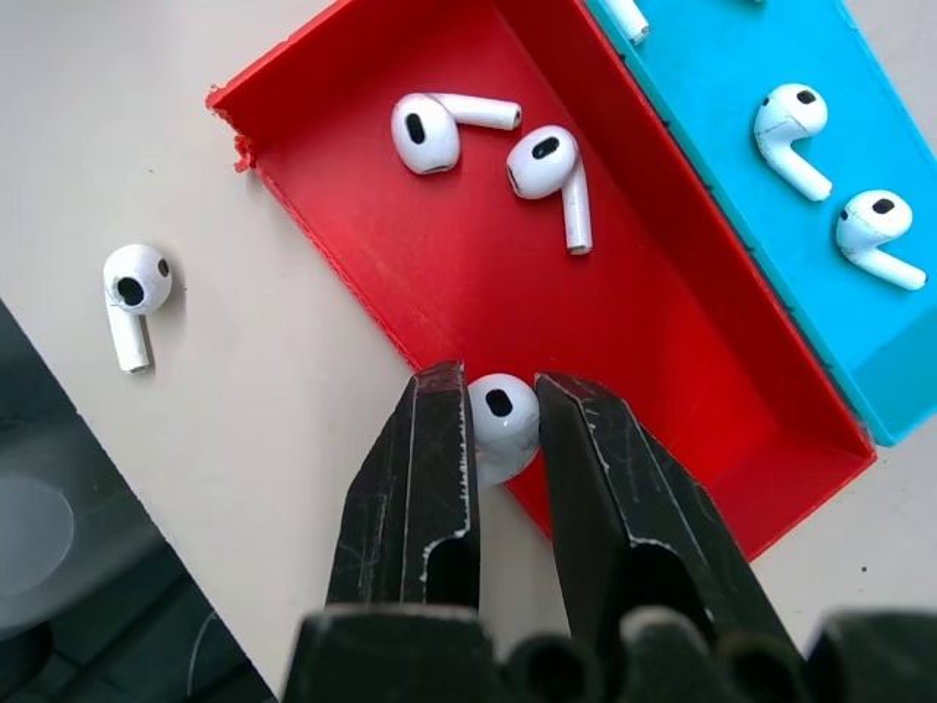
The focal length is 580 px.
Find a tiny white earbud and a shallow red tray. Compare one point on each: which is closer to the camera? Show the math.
Tiny white earbud: at (498, 421), depth ~ 9.5 cm
Shallow red tray: at (646, 324), depth ~ 14.8 cm
Depths: 9.5 < 14.8
Answer: tiny white earbud
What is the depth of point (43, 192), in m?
0.13
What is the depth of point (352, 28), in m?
0.12
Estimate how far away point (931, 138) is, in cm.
15.2
